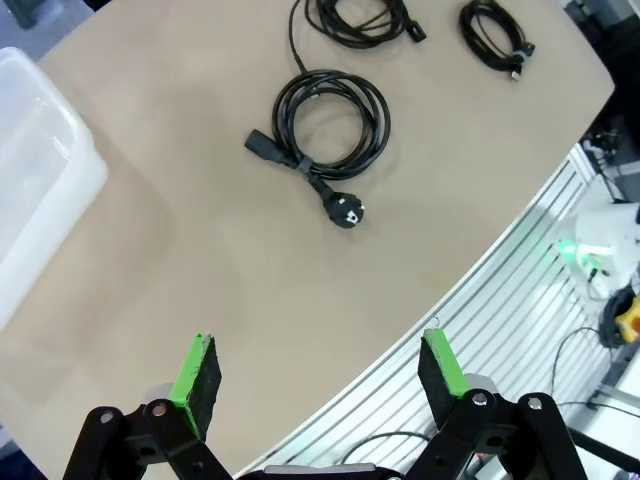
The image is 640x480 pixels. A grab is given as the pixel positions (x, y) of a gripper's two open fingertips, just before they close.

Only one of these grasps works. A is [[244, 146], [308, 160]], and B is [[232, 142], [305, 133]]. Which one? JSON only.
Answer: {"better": "B", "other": "finger_hits_object"}

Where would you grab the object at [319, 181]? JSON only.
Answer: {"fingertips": [[263, 108], [303, 124]]}

